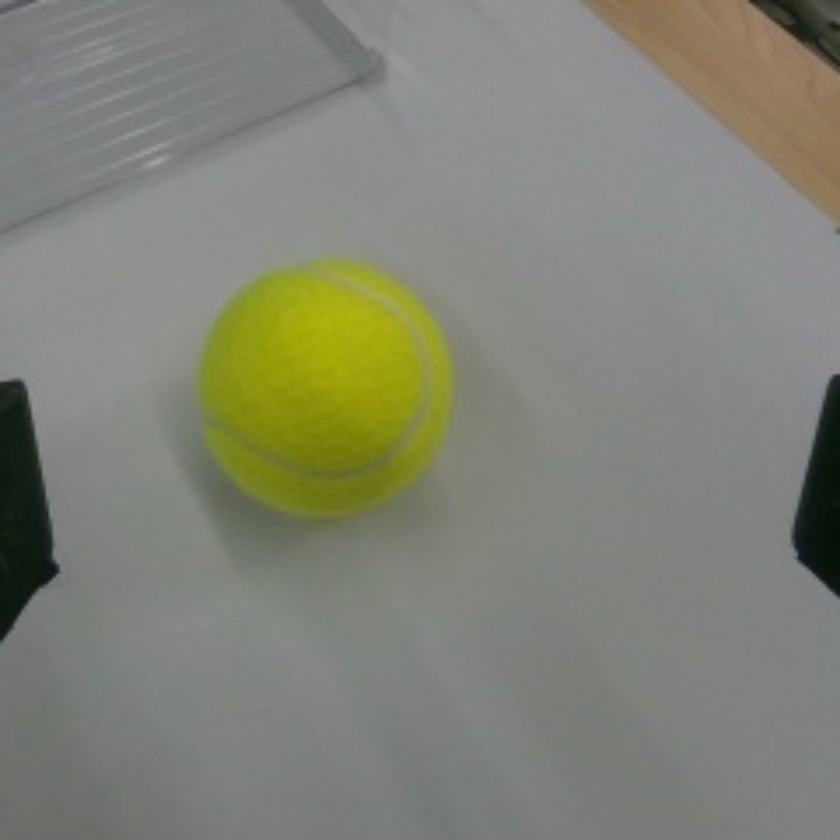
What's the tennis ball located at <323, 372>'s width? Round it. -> Around 0.06 m across.
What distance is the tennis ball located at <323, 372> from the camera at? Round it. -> 0.17 m or so.
